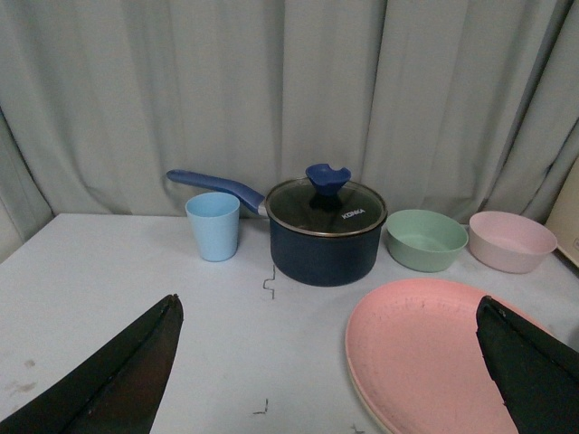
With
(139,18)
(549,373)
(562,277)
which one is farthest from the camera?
(562,277)

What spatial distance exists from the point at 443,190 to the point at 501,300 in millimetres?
219

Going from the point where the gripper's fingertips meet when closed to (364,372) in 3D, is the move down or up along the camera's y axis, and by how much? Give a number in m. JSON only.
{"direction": "down", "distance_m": 0.130}

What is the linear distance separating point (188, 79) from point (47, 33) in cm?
19.2

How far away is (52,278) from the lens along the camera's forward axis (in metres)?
0.51

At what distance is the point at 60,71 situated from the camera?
503 mm

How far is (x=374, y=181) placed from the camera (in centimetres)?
58.5

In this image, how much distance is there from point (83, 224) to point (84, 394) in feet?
2.12

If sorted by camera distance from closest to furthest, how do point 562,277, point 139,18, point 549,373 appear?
point 549,373 < point 139,18 < point 562,277

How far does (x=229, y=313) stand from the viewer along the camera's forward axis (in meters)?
0.46

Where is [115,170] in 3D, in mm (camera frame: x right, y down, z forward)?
(-287, -85, 591)

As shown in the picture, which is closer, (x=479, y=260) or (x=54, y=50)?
(x=54, y=50)

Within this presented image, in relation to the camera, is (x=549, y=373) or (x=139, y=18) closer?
(x=549, y=373)

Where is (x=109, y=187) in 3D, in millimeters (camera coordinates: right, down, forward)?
(-309, -59, 614)

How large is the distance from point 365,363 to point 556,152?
1.490 ft

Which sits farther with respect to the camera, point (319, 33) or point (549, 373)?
point (319, 33)

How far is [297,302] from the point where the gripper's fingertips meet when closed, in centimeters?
38.3

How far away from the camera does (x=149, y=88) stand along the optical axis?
508 millimetres

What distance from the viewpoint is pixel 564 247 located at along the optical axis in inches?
22.10

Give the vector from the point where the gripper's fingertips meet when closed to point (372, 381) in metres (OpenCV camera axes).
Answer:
(0.073, 0.136, 0.255)

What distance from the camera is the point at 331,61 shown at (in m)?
0.48

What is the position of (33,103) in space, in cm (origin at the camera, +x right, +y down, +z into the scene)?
(-36.6, -17.0, 51.2)

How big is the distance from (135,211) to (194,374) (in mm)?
368

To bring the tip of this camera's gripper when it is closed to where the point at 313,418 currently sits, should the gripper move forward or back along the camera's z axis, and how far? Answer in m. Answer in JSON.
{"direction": "forward", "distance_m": 0.236}

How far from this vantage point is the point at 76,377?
0.07 m

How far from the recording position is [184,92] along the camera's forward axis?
1.655 feet

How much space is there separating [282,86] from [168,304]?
464 mm
